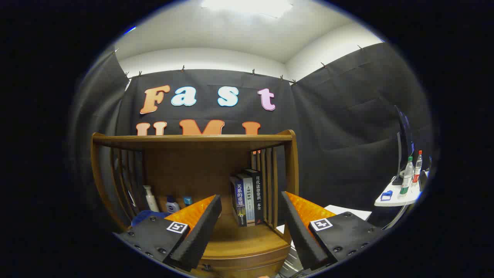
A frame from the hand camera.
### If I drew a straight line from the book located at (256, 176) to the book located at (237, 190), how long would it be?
3.7 inches

